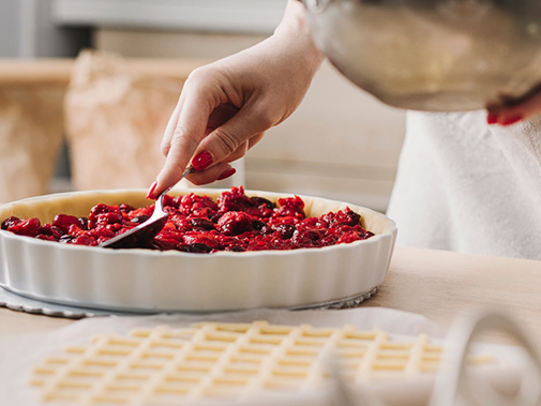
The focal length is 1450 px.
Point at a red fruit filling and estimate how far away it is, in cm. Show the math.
Location: (207, 223)
Opposite edges: (1, 226), (371, 232)
Size in the image = √((371 - 1)² + (232 - 226)²) = 370 px
Physical size ≈ 26.5 cm
Depth = focal length × physical size / size in the image = 1450 × 26.5 / 370 = 103.9 cm
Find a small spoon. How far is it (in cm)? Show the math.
Location: (148, 224)
Opposite edges: (115, 247), (194, 171)
Size in the image = √((194 - 115)² + (247 - 171)²) = 110 px
Physical size ≈ 7.6 cm
Depth = focal length × physical size / size in the image = 1450 × 7.6 / 110 = 100.2 cm
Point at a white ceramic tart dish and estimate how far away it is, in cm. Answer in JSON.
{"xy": [179, 268], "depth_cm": 92.5}
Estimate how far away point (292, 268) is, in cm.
94.5
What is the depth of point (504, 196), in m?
1.32
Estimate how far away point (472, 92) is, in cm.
83.3
